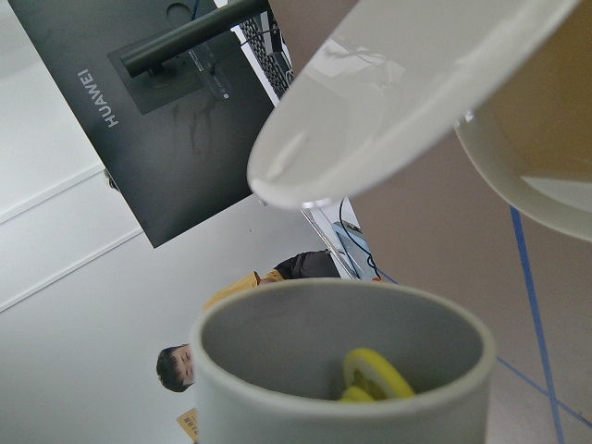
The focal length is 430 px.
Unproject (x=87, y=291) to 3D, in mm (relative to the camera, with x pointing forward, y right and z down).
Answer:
(2556, -1254, 426)

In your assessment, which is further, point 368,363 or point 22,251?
point 22,251

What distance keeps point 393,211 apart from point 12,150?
7.558 ft

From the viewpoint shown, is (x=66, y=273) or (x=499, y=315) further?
(x=66, y=273)

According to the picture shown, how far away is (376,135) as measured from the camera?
0.082 metres

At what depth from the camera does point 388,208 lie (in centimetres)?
66.4

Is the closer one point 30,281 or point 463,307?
point 463,307

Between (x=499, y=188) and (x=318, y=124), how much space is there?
0.116 metres

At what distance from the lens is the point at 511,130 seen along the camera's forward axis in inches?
7.48

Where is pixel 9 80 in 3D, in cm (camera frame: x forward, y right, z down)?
(214.6, -144.9, -71.0)

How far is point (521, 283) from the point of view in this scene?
1.513 feet

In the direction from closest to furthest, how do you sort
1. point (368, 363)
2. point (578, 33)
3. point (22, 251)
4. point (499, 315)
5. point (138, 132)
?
point (368, 363), point (578, 33), point (499, 315), point (138, 132), point (22, 251)

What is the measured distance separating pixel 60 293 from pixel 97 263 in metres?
0.269

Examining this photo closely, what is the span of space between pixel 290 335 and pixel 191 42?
2.149 ft

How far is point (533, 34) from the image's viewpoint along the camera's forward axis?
2.65 inches

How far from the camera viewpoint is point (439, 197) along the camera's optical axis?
0.514 metres

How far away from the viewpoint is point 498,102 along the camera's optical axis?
19.1cm

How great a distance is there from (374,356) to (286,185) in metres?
0.069

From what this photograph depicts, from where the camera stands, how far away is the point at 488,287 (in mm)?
524

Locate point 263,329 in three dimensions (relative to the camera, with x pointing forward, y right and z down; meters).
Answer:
(0.152, -0.012, 0.039)

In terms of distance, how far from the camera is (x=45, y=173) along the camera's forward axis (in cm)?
232.1

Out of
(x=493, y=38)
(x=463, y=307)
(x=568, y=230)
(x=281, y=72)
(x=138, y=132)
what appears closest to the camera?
(x=493, y=38)

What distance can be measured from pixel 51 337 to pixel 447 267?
8.655 feet
